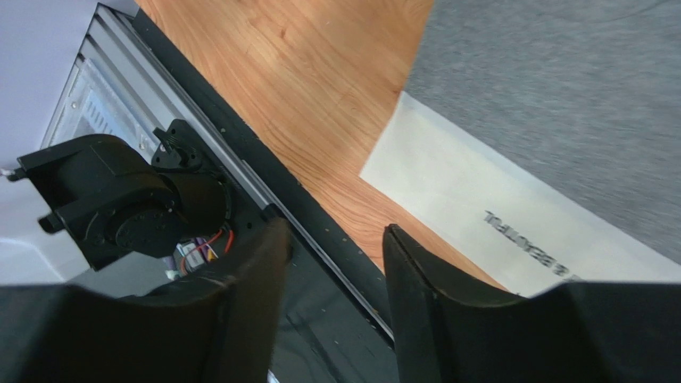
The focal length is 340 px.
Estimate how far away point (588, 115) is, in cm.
21.1
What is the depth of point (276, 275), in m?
0.125
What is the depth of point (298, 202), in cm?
32.0
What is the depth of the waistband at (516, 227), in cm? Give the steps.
Physical size: about 7.3 cm
Edges: (488, 273), (545, 182)
Apparent size = sqrt((545 - 488)^2 + (273 - 182)^2) = 107 px
Depth = focal length * physical size / apparent size = 340 * 7.3 / 107 = 23.2 cm
